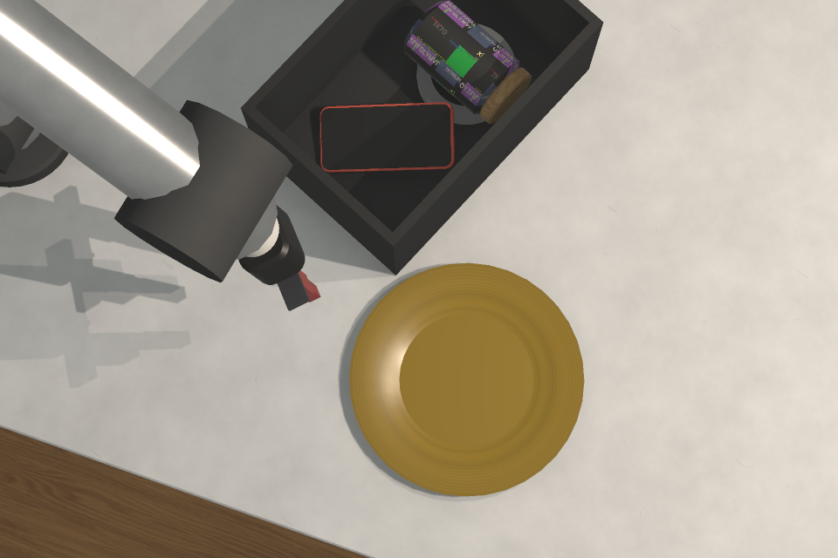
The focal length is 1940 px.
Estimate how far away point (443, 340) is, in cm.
199.6
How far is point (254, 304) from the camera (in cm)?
200.6
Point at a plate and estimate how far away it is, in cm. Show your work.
Position in the image: (466, 379)
Opposite edges: (362, 327), (571, 432)
Span in the image = sqrt((571 - 362)^2 + (432 - 327)^2) = 234 px
Real span: about 23.7 cm
Distance = focal length * real span / span in the image = 1940 * 23.7 / 234 = 196.5 cm
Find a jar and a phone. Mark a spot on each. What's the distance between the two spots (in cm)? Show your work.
Jar: at (466, 61), depth: about 194.6 cm
Phone: at (387, 137), depth: about 200.3 cm
Difference across the image: about 10.8 cm
Depth difference = 200.3 - 194.6 = 5.7 cm
Distance = sqrt(difference across the image^2 + depth difference^2) = sqrt(10.8^2 + 5.7^2) = 12.2 cm
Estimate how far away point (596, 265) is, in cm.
201.2
